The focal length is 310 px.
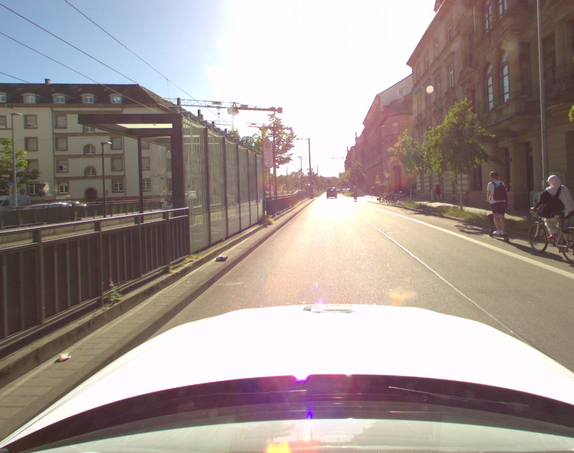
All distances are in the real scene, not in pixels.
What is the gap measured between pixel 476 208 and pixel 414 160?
6969 millimetres

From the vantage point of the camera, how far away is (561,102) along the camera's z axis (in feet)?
32.6

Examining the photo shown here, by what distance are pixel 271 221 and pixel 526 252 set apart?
8.83 meters

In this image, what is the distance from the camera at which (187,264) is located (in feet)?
18.6

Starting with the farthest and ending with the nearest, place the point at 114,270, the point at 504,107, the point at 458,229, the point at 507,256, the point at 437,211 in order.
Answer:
1. the point at 437,211
2. the point at 504,107
3. the point at 458,229
4. the point at 507,256
5. the point at 114,270

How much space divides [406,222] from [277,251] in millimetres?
8078

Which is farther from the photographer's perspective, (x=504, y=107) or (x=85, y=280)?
(x=504, y=107)

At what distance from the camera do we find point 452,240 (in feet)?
28.2

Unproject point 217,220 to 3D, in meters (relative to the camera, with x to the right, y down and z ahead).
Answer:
(-1.64, -0.17, 7.84)

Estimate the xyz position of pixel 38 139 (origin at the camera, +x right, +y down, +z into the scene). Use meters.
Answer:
(-35.02, -12.55, 47.55)

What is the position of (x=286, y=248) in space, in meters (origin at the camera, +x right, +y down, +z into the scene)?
(0.04, 0.54, 8.22)

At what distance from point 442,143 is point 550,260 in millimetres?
9958

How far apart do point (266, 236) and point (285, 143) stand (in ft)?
32.6

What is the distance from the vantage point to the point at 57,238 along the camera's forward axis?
3.18m

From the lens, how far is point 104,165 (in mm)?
47940

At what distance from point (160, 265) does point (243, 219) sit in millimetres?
5106

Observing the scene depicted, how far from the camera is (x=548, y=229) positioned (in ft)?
20.8

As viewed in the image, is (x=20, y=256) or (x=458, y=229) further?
(x=458, y=229)

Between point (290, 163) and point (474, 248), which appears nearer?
point (474, 248)

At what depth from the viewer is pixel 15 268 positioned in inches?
113

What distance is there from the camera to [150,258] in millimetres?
4756

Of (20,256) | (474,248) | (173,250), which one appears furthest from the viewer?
(474,248)

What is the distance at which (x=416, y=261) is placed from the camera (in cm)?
621
